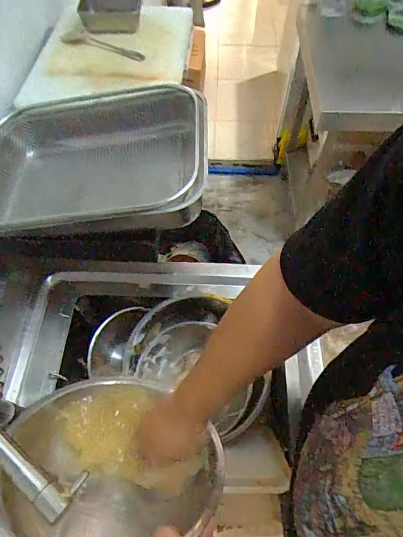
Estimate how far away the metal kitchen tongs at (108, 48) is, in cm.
72.0
